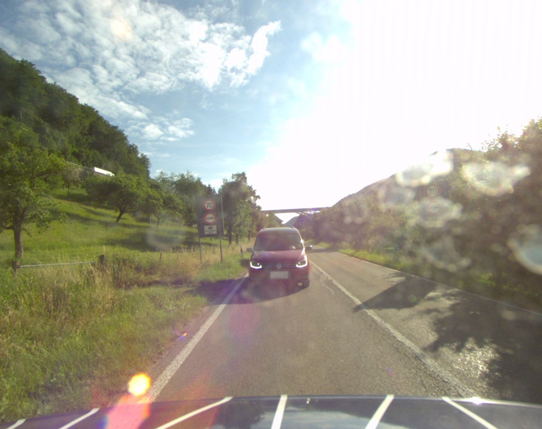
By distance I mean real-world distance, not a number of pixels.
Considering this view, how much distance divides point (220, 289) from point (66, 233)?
66.2ft

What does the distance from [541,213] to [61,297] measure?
948 centimetres

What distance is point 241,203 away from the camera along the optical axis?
36868mm

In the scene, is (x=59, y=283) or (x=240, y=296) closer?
(x=59, y=283)

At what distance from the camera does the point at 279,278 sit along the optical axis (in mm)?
8515

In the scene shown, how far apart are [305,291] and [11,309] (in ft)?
21.3

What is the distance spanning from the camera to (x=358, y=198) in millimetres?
36425

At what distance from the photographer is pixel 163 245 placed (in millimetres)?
29841

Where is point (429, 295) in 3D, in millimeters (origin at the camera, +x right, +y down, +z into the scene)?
(4074, 2088, 7762)

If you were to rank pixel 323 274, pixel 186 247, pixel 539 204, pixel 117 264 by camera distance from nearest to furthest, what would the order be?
pixel 539 204, pixel 117 264, pixel 323 274, pixel 186 247

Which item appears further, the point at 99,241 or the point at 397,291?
the point at 99,241

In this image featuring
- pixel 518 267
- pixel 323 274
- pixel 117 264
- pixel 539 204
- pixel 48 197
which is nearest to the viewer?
pixel 539 204

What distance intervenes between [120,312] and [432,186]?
37.8ft

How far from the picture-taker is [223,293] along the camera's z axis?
9167mm

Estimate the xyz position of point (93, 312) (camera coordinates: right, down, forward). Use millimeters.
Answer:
(-3555, 1989, 6356)

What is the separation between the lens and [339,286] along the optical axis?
31.0 feet

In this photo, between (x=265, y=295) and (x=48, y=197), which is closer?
(x=265, y=295)

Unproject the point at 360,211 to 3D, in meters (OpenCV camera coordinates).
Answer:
(10.11, -0.22, 34.99)

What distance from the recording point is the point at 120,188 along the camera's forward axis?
35.8 metres

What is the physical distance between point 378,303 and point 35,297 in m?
6.72

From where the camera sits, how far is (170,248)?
30.2 metres

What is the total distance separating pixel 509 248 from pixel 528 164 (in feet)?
8.71

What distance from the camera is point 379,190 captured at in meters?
48.2
